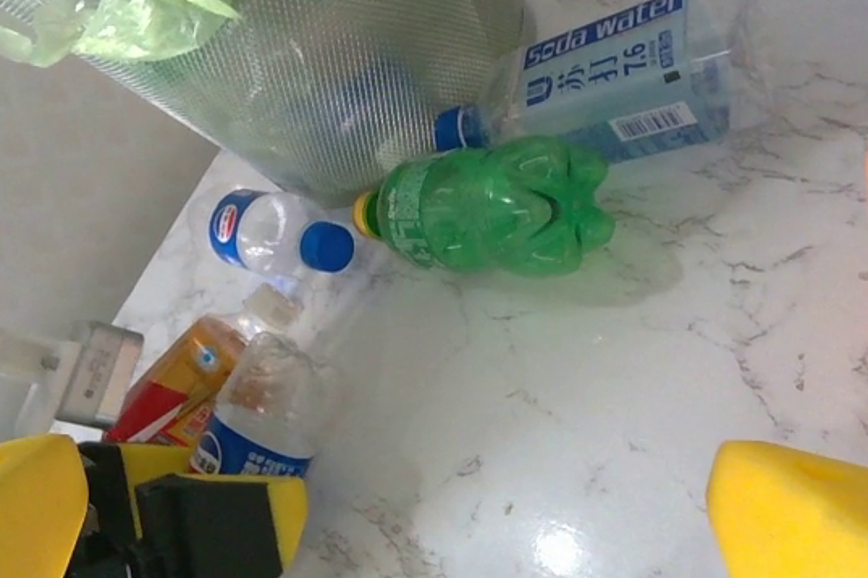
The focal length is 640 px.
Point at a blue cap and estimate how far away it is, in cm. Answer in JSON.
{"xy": [325, 244], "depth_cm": 38.1}
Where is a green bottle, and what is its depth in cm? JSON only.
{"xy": [509, 205], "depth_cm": 26.3}
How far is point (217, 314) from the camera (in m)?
0.488
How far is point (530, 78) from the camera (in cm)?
29.6
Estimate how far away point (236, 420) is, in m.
0.296
